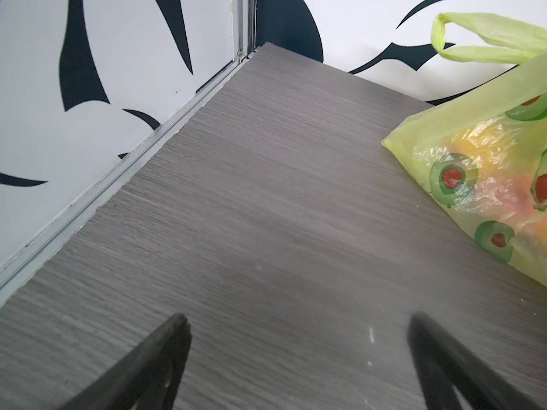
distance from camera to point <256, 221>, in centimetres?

Looks like 22 centimetres.

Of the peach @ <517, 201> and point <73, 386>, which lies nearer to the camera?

Point <73, 386> is in front.

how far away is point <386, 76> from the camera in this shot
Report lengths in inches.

Close to 15 inches.

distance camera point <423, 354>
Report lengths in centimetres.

Around 8 centimetres.

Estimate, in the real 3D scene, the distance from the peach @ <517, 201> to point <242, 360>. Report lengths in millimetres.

Close to 264 millimetres.

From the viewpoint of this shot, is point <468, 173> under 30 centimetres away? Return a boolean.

True

